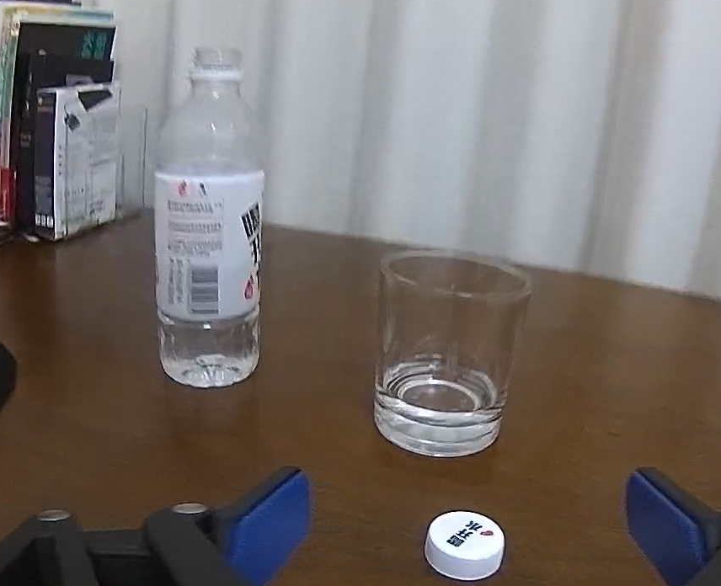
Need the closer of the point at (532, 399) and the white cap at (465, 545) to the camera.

the white cap at (465, 545)

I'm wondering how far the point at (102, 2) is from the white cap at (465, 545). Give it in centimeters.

78.3 cm

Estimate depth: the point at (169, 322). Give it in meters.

0.333 m

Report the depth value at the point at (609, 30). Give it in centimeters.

60.1 cm

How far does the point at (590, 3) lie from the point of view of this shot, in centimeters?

59.3 cm

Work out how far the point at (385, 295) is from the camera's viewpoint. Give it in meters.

0.295 m

